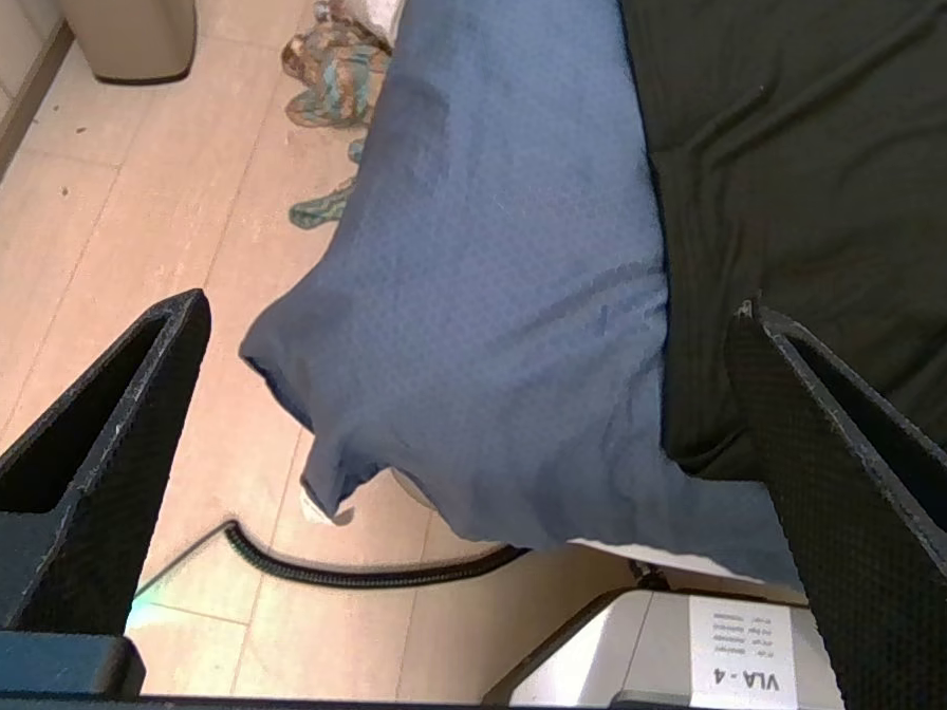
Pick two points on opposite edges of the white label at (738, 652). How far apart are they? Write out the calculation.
Real size ≈ 9.9 cm
Endpoints: (691, 652), (792, 652)
Apparent size = 792 − 691 = 101 px
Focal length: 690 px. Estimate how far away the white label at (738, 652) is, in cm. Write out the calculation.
Depth = focal length × real size / apparent size = 690 × 9.9 / 101 = 67.6 cm
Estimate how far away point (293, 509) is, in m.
1.111
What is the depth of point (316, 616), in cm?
105.7
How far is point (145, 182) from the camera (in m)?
1.317
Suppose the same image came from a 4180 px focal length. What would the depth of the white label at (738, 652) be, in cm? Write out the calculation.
Depth = focal length × real size / apparent size = 4180 × 9.9 / 101 = 409.7 cm
